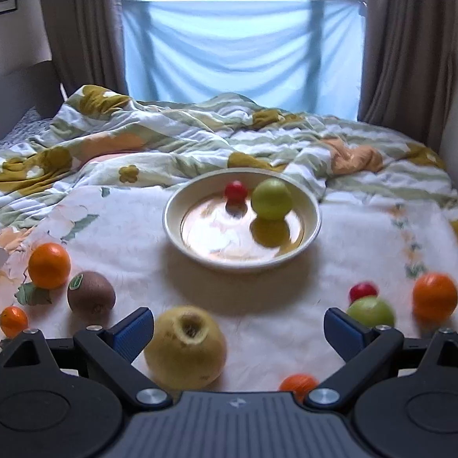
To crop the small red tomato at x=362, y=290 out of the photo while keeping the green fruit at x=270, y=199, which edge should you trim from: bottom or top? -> bottom
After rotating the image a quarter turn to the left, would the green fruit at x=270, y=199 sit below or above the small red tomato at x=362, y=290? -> below
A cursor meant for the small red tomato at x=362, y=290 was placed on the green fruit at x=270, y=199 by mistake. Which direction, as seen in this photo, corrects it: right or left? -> right
